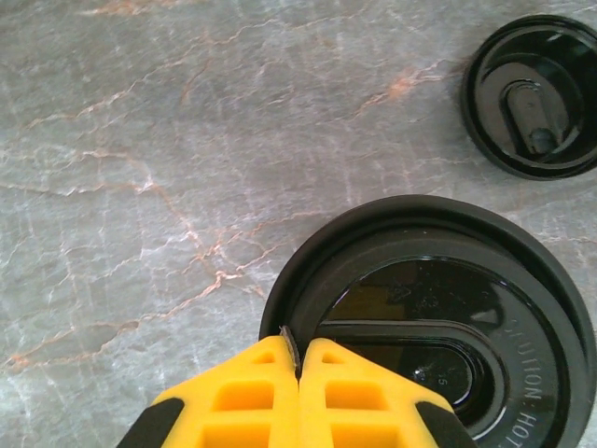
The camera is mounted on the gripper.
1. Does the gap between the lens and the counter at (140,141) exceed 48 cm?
No
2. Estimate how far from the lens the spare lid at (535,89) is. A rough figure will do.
21 cm
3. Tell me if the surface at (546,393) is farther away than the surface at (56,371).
No
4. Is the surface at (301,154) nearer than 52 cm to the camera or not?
Yes
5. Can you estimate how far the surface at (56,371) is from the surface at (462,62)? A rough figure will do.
30 cm
